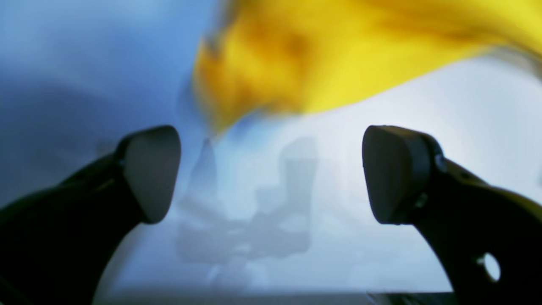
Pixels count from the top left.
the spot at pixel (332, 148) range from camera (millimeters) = 166
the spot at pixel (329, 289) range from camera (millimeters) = 192
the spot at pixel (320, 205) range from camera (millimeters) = 175
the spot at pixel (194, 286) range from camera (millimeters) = 185
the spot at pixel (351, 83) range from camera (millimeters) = 157
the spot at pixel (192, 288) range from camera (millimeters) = 185
